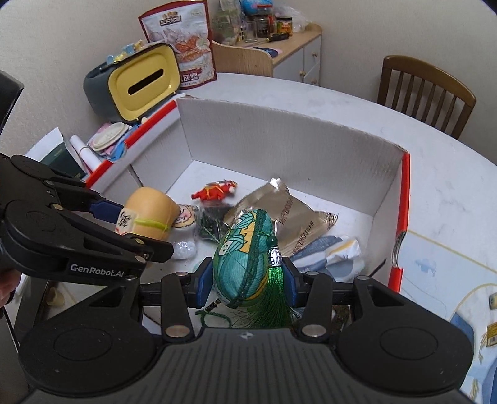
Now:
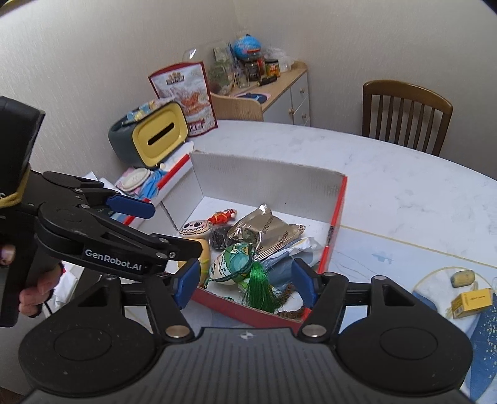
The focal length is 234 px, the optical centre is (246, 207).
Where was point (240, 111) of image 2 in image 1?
[246, 63]
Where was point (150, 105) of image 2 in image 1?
[135, 46]
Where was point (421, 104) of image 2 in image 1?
[442, 90]
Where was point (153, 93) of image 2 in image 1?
[142, 35]
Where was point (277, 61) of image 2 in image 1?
[290, 19]
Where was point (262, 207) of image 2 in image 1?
[273, 182]
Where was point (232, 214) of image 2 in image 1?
[231, 189]
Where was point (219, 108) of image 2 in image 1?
[220, 58]
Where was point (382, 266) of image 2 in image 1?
[425, 278]
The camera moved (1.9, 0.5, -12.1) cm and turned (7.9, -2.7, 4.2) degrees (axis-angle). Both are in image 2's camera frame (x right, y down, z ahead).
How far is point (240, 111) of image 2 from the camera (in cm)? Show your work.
Same point in image 1: (246, 63)
Lens distortion: too large to triangulate
Depth by eye: about 69.2 cm
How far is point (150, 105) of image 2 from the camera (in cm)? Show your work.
Same point in image 1: (135, 46)
Lens distortion: too large to triangulate
Depth by eye: about 51.5 cm
